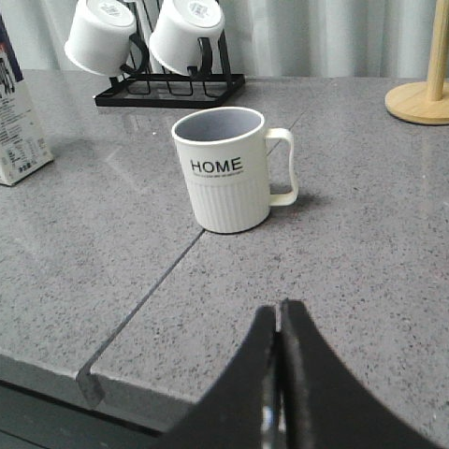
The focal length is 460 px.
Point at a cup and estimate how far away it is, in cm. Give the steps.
Pixel: (219, 128)
Opposite edges: (224, 107), (257, 224)
Size in pixels = √((257 - 224)² + (224 - 107)²) = 122 px
True size ≈ 11.3 cm
Depth = focal length · true size / size in pixels = 460 · 11.3 / 122 = 42.6 cm
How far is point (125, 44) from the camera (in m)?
0.684
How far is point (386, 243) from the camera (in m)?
0.392
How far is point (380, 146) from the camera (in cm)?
54.8
